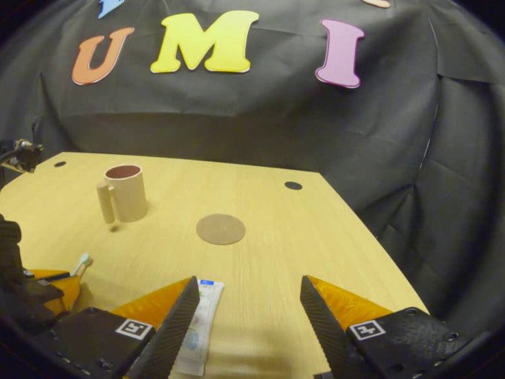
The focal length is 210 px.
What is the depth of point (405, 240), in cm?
65.3
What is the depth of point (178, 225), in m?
0.344
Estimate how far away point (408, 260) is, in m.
0.611
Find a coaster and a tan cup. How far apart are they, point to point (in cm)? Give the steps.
Coaster: pixel (219, 228), depth ≈ 35.5 cm
Tan cup: pixel (128, 199), depth ≈ 30.2 cm
Difference in the image plane ≈ 16.1 cm
Depth difference = 35.5 - 30.2 = 5.3 cm
Straight-line distance = √(difference in the image plane² + depth difference²) = √(16.1² + 5.3²) = 16.9 cm
